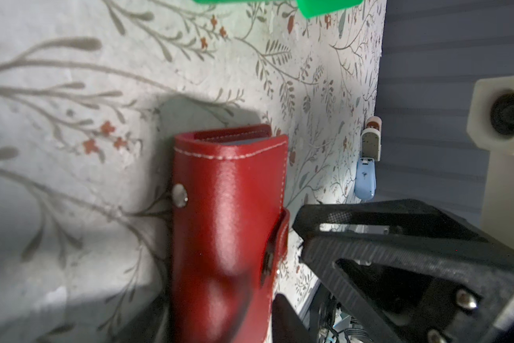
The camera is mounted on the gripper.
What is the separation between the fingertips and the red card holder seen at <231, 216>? approximately 3.8 centimetres
